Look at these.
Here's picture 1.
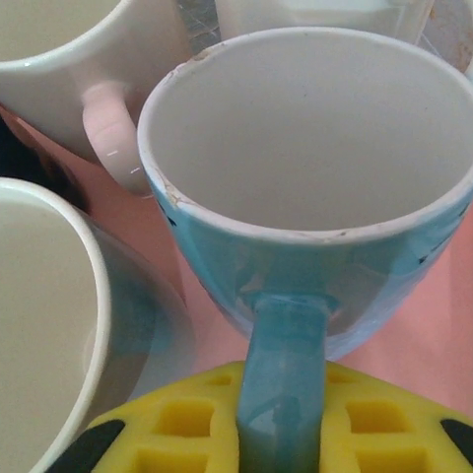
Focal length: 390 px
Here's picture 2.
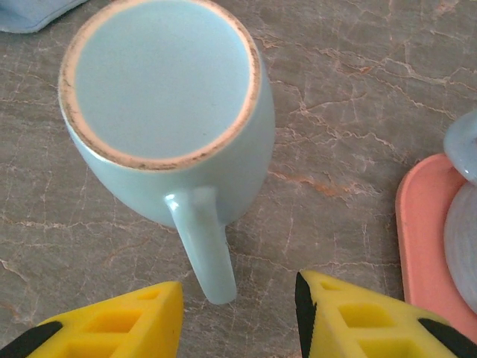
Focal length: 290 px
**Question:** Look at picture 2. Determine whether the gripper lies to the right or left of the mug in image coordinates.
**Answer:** Left

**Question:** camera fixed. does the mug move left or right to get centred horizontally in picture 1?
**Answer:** Right

